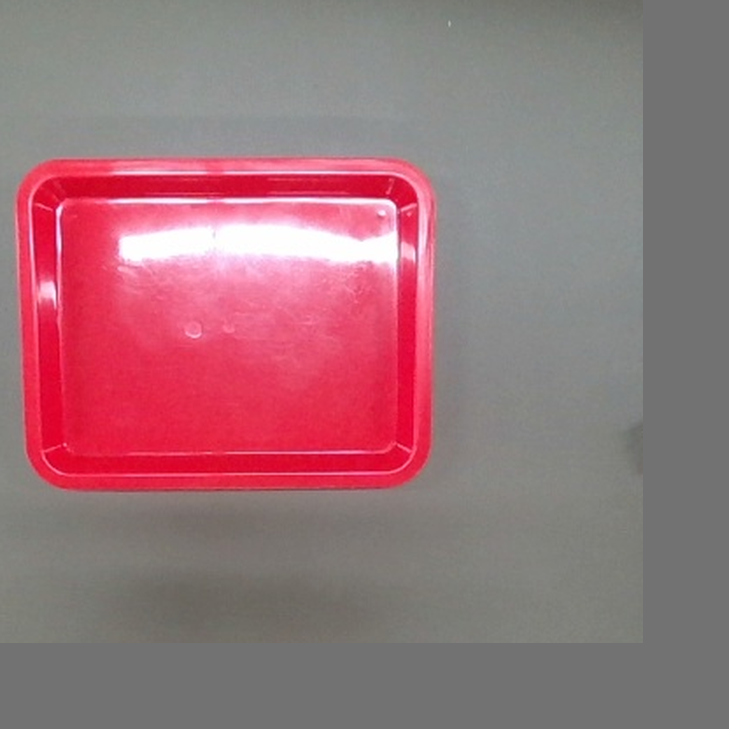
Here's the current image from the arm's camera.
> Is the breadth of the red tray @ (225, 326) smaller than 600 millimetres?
Yes.
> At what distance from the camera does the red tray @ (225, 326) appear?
Looks like 584 millimetres.
